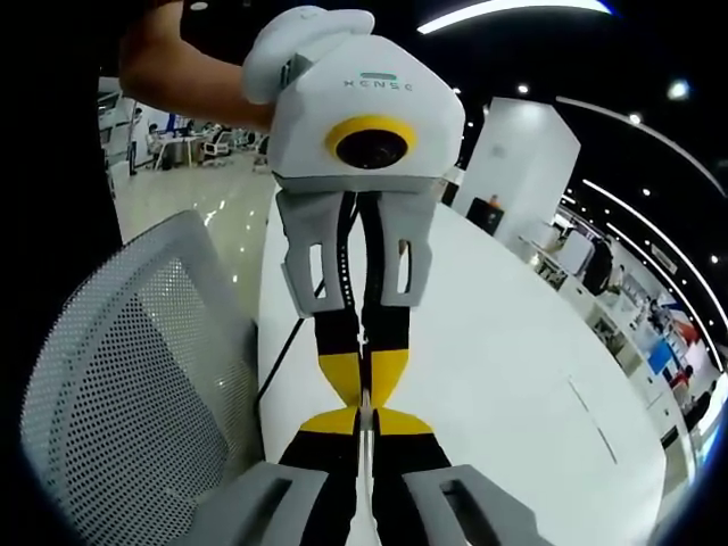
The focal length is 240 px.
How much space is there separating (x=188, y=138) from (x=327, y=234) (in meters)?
5.70

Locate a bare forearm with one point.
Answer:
[189,79]

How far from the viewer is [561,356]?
17.49 inches

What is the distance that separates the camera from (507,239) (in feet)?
8.04

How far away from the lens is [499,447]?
22.0cm

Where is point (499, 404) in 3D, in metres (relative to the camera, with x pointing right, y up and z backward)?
(0.198, -0.170, -0.283)

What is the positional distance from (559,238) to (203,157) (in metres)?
6.22

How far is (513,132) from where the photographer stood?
2.11m

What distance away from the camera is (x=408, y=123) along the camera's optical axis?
66 millimetres

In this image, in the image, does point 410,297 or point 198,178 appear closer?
point 410,297

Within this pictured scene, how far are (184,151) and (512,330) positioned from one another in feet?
19.27

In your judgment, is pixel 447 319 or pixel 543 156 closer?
pixel 447 319

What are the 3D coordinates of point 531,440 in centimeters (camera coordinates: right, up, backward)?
(24.2, -22.0, -23.2)

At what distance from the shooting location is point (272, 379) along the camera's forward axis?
0.23 m

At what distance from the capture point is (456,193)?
3.09 m

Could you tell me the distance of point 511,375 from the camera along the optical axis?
34.1 centimetres

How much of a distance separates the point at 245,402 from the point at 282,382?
48 mm

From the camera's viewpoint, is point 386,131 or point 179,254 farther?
point 179,254
